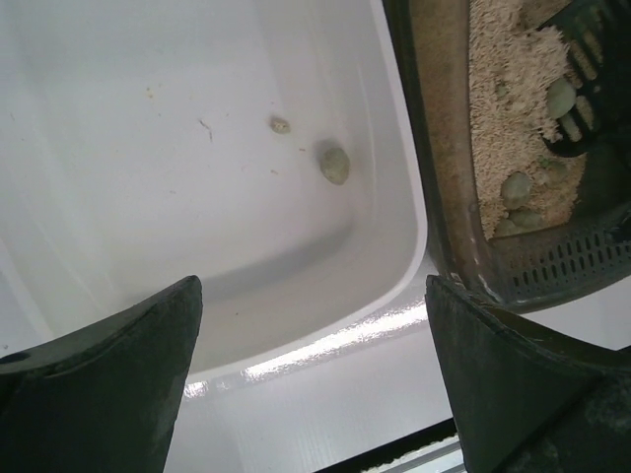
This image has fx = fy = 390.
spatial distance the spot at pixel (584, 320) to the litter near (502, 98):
0.280 m
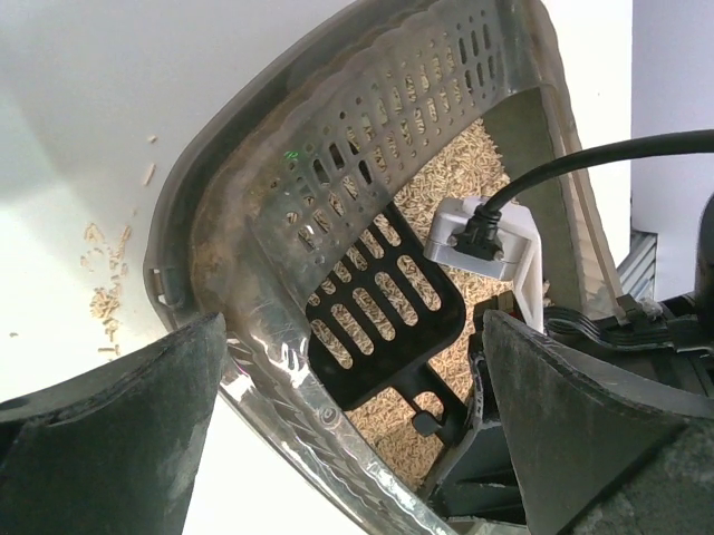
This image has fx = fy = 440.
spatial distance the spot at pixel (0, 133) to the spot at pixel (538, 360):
0.197 m
